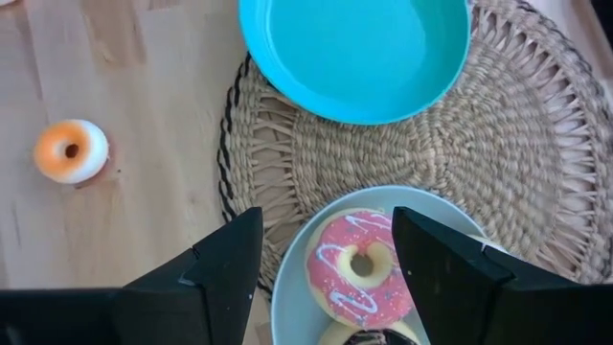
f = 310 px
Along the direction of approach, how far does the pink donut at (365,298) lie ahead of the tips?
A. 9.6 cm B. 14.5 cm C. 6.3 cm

C

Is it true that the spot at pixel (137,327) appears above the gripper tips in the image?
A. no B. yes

A

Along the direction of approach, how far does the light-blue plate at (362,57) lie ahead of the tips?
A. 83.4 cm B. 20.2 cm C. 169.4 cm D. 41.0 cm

B

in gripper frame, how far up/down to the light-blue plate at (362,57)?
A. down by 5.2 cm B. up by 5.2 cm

B

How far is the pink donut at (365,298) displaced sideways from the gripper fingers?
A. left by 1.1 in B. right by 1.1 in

B

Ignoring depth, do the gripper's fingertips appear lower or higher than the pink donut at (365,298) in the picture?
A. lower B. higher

B

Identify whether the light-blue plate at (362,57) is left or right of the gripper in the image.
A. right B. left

A

